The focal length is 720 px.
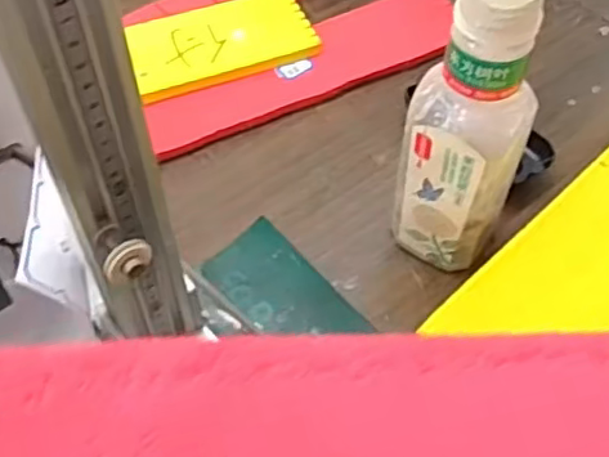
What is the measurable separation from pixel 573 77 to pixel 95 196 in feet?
1.396

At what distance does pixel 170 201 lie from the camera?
50.2 cm

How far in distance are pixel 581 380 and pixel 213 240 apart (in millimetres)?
343

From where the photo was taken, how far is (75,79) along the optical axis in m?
0.244

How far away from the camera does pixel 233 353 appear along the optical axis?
12.6 cm

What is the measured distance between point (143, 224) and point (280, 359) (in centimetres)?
21.1

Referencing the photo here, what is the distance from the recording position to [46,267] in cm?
31.5

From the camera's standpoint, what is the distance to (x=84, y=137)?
267 millimetres

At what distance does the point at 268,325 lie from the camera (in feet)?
1.488

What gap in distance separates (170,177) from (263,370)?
1.323ft

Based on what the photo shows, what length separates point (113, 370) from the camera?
0.115m

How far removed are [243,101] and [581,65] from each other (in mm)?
277

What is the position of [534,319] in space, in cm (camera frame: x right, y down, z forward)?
(11.8, 4.5, 38.6)

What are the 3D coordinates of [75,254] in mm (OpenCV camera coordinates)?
(-106, 11, 336)

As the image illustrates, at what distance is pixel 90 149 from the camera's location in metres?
0.274

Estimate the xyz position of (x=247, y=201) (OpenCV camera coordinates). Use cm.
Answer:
(-4.0, -2.0, 50.3)

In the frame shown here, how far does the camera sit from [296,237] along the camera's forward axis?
0.490m

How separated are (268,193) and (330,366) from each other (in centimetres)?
37.8
